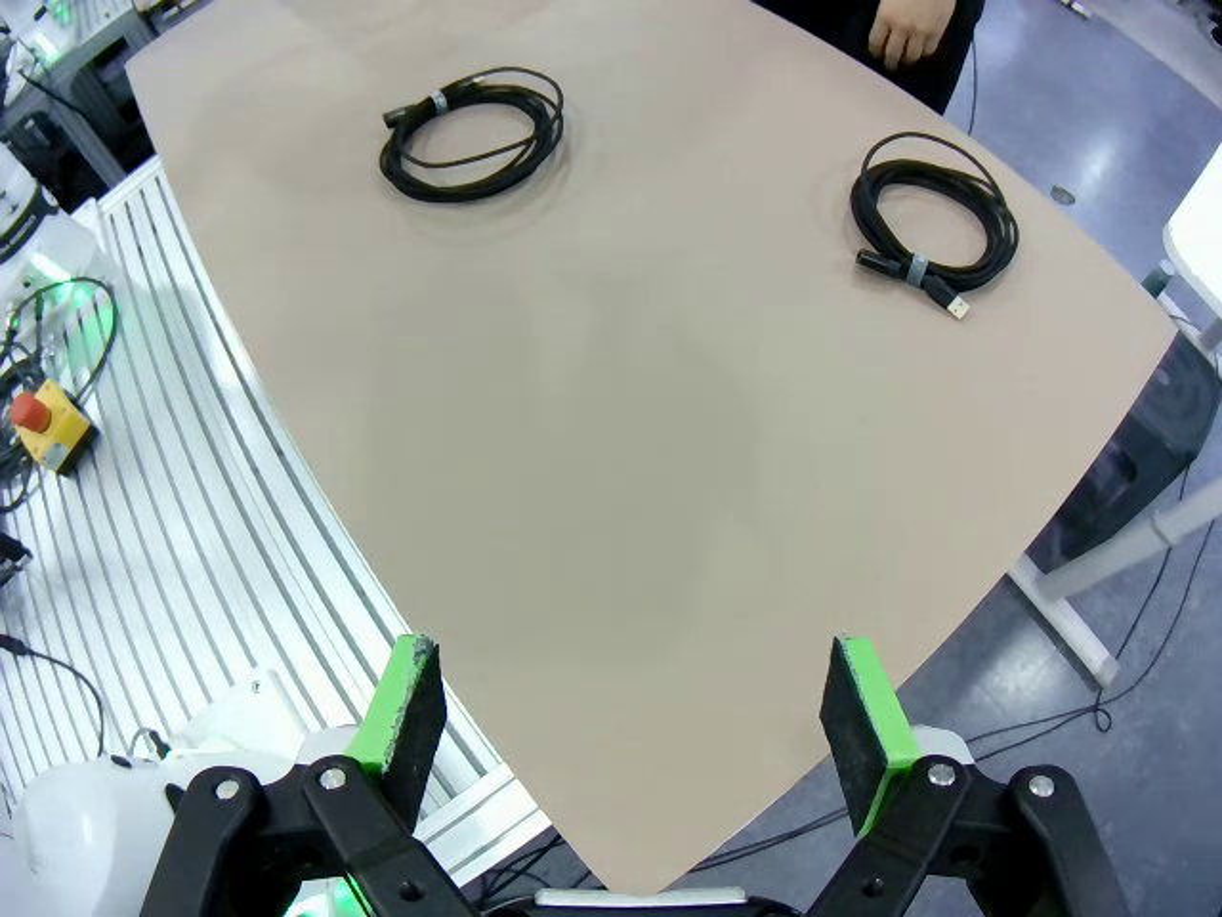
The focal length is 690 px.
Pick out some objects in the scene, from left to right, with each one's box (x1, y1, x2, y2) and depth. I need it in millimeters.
coiled black cable: [380, 67, 563, 203], 526 mm
coiled black cable: [850, 132, 1020, 319], 468 mm

